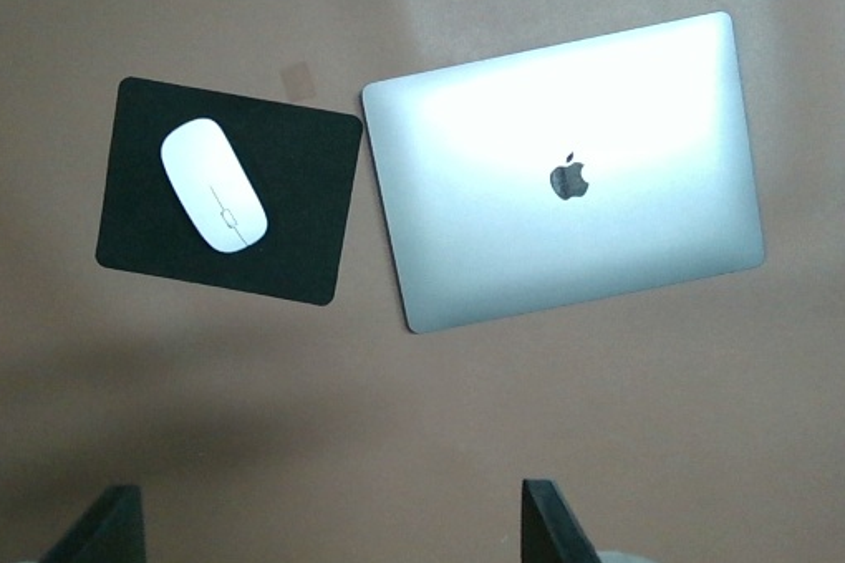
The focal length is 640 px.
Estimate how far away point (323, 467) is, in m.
0.565
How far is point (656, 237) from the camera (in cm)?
52.9
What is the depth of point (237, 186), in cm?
51.8
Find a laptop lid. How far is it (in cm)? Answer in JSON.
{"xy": [579, 171], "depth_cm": 52.4}
